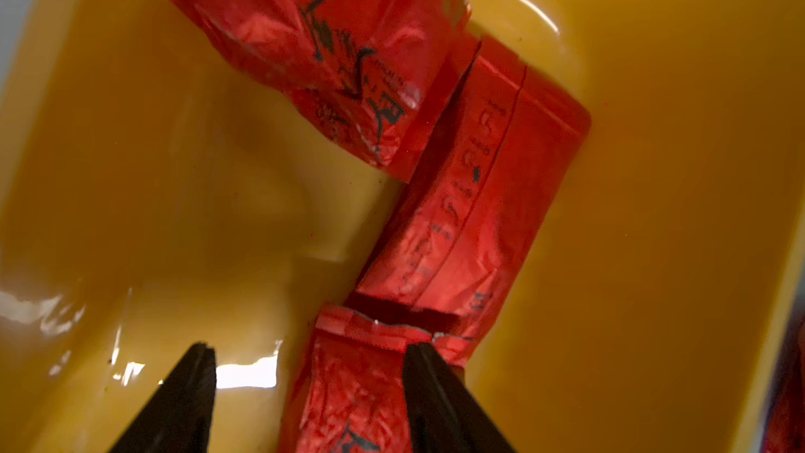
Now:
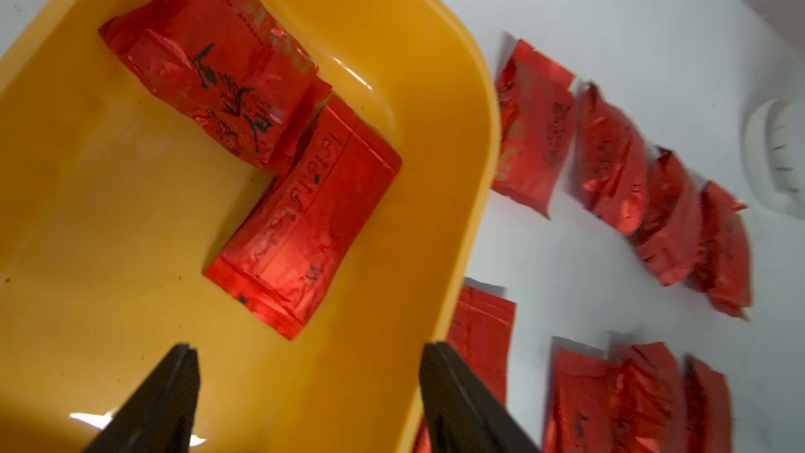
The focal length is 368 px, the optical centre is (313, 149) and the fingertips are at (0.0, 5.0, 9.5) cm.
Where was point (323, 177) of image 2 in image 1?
[485, 169]
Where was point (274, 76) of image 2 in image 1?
[411, 32]
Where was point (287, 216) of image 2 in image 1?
[440, 235]
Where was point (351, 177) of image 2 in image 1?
[523, 160]
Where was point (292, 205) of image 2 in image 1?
[445, 218]
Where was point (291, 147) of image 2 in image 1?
[421, 137]
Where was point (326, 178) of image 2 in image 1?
[489, 169]
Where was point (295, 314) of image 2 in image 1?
[458, 351]
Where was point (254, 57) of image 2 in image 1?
out of view
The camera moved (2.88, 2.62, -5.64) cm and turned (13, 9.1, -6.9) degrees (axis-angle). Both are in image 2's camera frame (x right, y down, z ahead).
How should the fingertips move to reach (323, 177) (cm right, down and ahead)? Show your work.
Same point in image 1: (485, 169)
Lens distortion: small
Corrected for the turn = (485, 169) rotated by (-13, -9.1, 6.9) degrees = (415, 269)
Shift in x = 415 - 323 = 92 px
Pixels from centre = 415 - 313 = 102 px
Depth = (focal length · move right - pixels from centre · move ahead) / shift = (368 · 2.88 - 102 · (-5.64)) / 92 = (1059.84 - (-575.28)) / 92 = 1635.12 / 92 = 17.8 cm
Right of the camera = (x - centre x) · depth / focal length = (323 - 313) · 17.8 / 368 = 0.5 cm
Down from the camera = (y - centre y) · depth / focal length = (177 - 149) · 17.8 / 368 = 1.4 cm
From the fingertips = (right, down, depth) - fingertips = (0.5, 1.4, 17.8) - (0.0, 5.0, 9.5) = (0.5, -3.6, 8.3) cm
Would the fingertips close on that exact spot? no
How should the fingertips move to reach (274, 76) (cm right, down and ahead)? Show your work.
Same point in image 1: (411, 32)
Lens distortion: small
Corrected for the turn = (411, 32) rotated by (-13, -9.1, 6.9) degrees = (355, 129)
Shift in x = 355 - 274 = 81 px
Pixels from centre = 355 - 313 = 42 px
Depth = (focal length · move right - pixels from centre · move ahead) / shift = (368 · 2.88 - 42 · (-5.64)) / 81 = (1059.84 - (-236.88)) / 81 = 1296.72 / 81 = 16.0 cm
Right of the camera ≈ -1.7 cm
Down from the camera ≈ -2.9 cm
From the fingertips = (right, down, depth) - fingertips = (-1.7, -2.9, 16.0) - (0.0, 5.0, 9.5) = (-1.7, -7.9, 6.5) cm
Would the fingertips close on that exact spot? no
